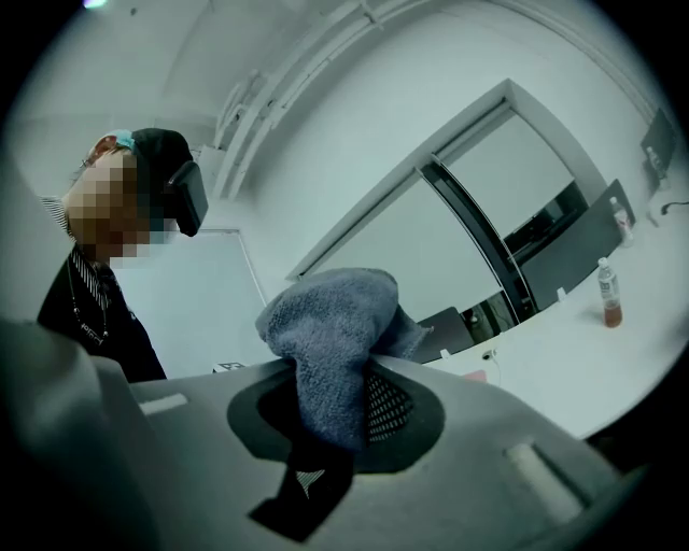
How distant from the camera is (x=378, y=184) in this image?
852 mm

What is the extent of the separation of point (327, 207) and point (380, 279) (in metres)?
1.031

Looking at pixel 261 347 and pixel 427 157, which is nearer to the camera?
pixel 427 157

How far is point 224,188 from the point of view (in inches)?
52.75

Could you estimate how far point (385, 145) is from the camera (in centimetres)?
78.5

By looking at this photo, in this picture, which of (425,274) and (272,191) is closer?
(425,274)

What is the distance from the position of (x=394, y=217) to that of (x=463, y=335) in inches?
29.42

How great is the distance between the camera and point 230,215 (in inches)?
52.22

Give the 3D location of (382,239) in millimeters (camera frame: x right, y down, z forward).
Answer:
(247, -211, 1003)

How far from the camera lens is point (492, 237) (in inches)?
27.55

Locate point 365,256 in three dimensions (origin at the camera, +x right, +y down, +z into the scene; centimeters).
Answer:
(14.5, -10.7, 107.3)

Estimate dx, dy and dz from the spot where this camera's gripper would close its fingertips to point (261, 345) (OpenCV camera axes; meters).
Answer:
(-0.566, 0.456, 0.891)

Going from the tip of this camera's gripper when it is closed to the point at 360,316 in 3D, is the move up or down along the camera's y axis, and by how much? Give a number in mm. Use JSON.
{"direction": "up", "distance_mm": 28}

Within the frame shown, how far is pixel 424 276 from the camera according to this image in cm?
88.1

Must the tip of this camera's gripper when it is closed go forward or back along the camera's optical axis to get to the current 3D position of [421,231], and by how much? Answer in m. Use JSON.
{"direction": "forward", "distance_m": 0.770}

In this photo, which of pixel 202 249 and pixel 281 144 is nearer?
pixel 202 249

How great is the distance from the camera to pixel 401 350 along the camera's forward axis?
4.47 inches

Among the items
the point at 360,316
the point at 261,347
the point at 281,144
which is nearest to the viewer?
the point at 360,316

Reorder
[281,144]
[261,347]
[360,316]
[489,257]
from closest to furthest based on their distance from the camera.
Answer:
[360,316], [489,257], [261,347], [281,144]

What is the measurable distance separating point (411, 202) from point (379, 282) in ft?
3.193

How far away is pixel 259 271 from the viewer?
4.217 feet

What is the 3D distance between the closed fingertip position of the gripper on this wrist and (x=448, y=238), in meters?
0.939

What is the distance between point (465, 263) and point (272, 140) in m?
1.998

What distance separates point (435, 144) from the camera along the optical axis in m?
0.717

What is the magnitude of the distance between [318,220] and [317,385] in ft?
3.610

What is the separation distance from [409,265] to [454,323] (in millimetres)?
414

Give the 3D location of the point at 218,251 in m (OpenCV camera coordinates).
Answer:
(-1.004, -0.170, 1.102)
